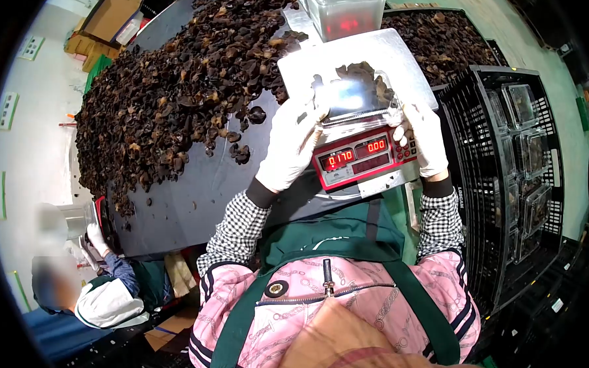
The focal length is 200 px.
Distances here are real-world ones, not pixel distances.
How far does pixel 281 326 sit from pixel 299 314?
0.024 m

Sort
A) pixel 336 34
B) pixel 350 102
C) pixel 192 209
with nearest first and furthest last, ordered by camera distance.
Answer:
pixel 350 102, pixel 336 34, pixel 192 209

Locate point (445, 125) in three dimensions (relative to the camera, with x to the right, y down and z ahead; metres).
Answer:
(0.411, -0.157, 0.421)

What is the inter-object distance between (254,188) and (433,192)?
323 millimetres

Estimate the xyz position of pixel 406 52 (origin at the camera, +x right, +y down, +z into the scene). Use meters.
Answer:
(0.242, -0.283, 0.315)

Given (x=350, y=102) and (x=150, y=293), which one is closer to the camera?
(x=350, y=102)

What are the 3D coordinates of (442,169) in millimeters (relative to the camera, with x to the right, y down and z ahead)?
(239, -22, 262)

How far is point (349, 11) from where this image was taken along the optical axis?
328mm

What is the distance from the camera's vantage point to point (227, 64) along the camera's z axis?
453 mm

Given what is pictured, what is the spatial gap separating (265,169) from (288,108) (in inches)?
4.43

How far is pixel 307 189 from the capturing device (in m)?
0.482

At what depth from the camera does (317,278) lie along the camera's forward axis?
241 mm

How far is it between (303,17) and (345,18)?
0.164m

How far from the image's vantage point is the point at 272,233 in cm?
51.5

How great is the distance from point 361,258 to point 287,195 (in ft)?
0.871

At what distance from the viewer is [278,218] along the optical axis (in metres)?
0.507

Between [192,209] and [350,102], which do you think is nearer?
[350,102]

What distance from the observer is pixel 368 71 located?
298mm

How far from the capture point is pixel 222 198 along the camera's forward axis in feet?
1.773

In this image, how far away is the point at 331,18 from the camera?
35.6 centimetres

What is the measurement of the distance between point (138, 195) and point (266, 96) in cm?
62.8

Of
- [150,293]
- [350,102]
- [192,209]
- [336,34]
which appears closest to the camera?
[350,102]
